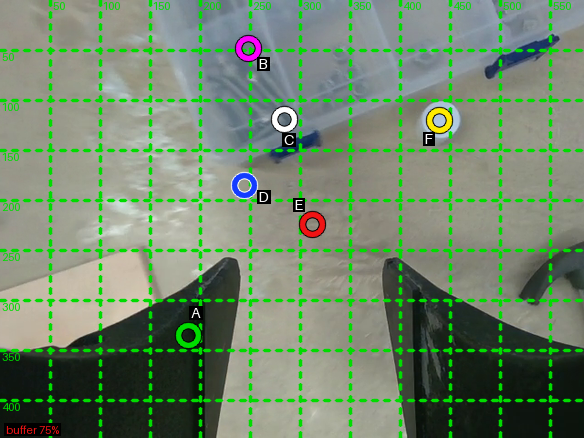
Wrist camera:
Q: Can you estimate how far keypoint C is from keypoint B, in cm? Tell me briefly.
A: It comes to 4.0 centimeters.
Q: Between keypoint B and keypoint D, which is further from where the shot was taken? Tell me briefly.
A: Keypoint D is farther.
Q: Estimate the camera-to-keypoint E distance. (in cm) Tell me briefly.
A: Roughly 23.0 centimeters.
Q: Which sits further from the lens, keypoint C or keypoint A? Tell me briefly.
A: Keypoint C is farther.
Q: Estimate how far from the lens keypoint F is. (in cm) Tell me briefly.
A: I'd say 20.3 centimeters.
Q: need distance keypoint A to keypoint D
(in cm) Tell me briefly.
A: That's roughly 15.0 centimeters.
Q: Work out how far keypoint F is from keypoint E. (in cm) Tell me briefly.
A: Straight line: 8.9 centimeters.
